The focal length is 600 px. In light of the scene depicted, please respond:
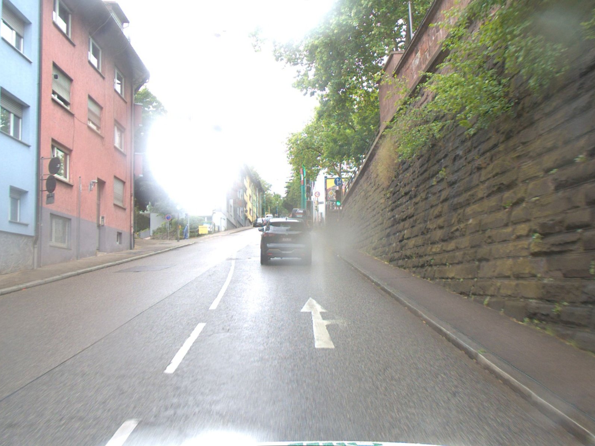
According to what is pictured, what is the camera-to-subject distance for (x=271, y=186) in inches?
802

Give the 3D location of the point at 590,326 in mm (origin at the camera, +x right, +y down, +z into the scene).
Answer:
(3264, 1100, 6650)

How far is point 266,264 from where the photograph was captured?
20.3 m

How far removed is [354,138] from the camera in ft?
119

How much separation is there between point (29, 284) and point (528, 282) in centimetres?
1258

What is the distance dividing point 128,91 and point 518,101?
26.4 metres

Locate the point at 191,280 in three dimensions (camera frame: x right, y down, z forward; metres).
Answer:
(-2.83, 1.46, 16.04)

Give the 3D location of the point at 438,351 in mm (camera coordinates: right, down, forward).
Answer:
(1731, 1497, 7343)

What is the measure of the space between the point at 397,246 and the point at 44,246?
1211 cm

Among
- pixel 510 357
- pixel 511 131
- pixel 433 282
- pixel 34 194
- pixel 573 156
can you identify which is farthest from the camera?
pixel 34 194

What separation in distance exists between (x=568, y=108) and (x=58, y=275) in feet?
49.3

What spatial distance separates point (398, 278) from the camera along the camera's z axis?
1548 centimetres

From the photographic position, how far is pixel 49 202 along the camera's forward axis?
20.6m

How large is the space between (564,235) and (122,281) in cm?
1188

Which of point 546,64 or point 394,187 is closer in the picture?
point 546,64

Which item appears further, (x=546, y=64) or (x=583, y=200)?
(x=546, y=64)

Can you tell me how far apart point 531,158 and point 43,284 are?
43.2 feet

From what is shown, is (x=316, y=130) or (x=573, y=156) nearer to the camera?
(x=573, y=156)

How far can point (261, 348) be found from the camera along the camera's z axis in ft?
24.5

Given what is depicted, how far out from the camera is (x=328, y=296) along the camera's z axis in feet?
41.9

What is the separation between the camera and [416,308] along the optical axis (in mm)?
10411

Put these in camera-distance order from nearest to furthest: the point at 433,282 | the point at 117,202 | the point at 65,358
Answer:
the point at 65,358
the point at 433,282
the point at 117,202

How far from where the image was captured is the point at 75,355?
286 inches
